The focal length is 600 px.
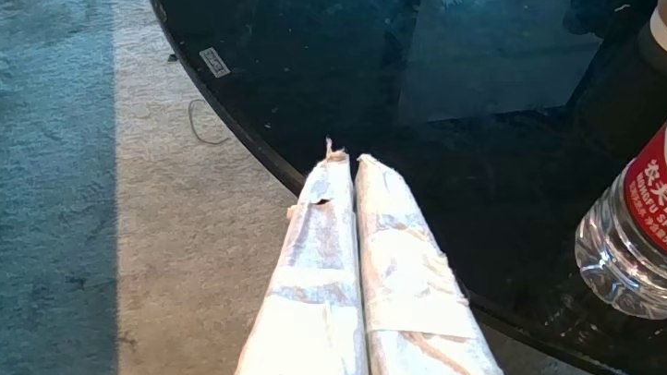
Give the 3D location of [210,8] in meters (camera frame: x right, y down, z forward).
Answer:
(-0.083, -0.119, 0.399)

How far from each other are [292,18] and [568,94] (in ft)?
0.589

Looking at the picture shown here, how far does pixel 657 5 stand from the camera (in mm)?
399

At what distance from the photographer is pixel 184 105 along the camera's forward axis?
90.3cm

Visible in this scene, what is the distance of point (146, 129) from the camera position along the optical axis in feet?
2.865

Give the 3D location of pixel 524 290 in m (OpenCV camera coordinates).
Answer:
(0.094, 0.051, 0.302)

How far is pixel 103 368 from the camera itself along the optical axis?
687 millimetres

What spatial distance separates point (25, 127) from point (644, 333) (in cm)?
84.6

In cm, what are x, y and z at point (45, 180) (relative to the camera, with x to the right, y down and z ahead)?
(-40.6, -1.0, 81.7)

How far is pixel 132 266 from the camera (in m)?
0.758

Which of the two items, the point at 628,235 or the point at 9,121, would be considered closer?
the point at 628,235

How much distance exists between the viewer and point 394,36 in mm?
392

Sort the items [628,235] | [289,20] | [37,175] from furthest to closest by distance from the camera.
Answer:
1. [37,175]
2. [289,20]
3. [628,235]

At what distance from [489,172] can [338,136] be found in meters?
0.086

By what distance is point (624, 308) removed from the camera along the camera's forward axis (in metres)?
0.292

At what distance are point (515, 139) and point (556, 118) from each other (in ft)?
0.104

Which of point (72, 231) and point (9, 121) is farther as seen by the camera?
point (9, 121)

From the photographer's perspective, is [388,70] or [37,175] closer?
[388,70]

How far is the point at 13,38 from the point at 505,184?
91.2 centimetres

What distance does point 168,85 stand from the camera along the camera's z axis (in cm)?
92.1

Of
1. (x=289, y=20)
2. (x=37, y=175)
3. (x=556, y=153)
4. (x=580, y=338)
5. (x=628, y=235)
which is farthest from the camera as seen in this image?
(x=37, y=175)

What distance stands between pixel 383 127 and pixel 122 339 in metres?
0.506

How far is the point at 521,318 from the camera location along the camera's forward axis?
0.963 ft
